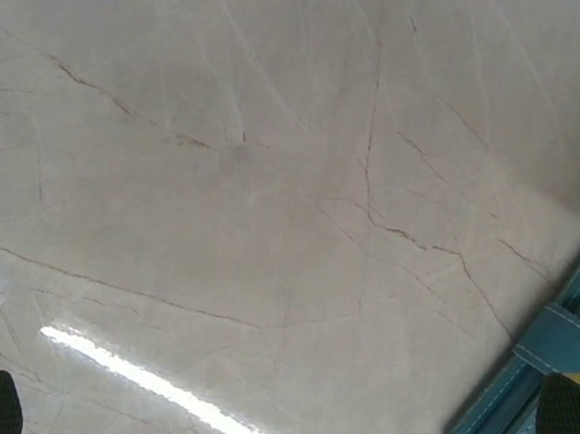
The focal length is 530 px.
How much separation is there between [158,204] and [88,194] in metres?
0.020

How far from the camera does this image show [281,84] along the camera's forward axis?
6.16 inches

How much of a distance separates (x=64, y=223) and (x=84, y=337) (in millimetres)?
35

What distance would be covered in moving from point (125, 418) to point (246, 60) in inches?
4.58

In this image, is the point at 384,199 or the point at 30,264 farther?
the point at 384,199

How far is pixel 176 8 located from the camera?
0.146 meters

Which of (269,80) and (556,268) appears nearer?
(269,80)

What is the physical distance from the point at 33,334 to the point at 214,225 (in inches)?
2.45

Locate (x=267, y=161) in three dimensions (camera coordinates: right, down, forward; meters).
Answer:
(-0.007, -0.017, 0.160)

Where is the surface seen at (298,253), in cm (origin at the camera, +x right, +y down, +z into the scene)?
(0.2, 1.1, 16.8)

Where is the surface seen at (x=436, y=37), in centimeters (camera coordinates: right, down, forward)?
(4.5, -5.6, 16.4)

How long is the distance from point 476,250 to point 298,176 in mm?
68

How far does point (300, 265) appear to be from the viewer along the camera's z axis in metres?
0.169

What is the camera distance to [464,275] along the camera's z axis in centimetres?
18.3

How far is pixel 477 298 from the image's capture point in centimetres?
18.6

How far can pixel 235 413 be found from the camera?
17.4 centimetres

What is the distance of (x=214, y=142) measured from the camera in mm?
155

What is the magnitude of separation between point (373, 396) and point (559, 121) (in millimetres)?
113

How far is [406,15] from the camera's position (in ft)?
0.527

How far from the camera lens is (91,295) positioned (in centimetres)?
15.6

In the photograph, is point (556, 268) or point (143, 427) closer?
point (143, 427)
